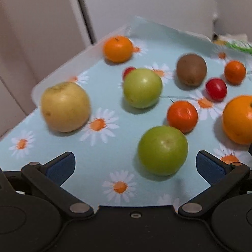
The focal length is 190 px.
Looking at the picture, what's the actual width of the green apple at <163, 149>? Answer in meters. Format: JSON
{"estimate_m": 0.050}

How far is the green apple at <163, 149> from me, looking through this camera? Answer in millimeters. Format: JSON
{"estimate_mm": 175}

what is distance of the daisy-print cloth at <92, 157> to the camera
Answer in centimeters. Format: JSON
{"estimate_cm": 23.3}

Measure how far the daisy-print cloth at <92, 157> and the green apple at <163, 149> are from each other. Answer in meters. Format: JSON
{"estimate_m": 0.103}

